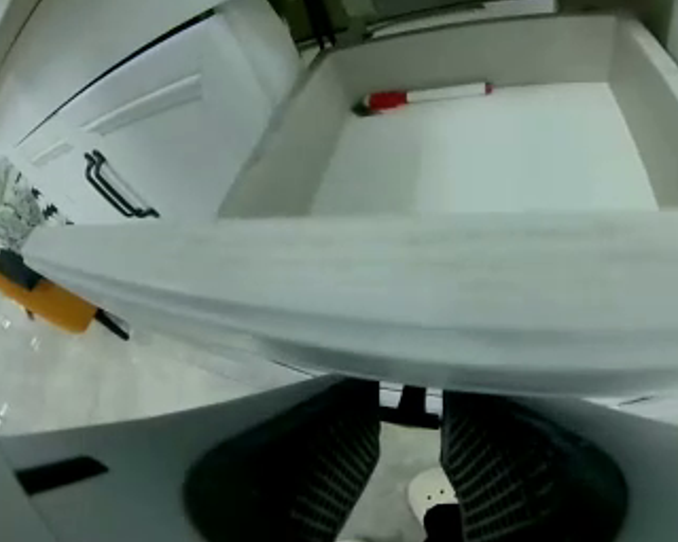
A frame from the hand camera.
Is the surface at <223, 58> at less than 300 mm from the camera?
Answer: yes
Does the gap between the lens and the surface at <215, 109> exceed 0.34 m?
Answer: no
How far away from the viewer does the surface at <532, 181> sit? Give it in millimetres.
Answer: Somewhere near 179 mm.
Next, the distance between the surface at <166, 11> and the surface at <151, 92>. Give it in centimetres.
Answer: Around 8.8 cm.
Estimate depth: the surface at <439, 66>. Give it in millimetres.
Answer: Approximately 215 mm.
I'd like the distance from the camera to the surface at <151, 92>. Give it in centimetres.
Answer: Estimated at 24.7 cm.
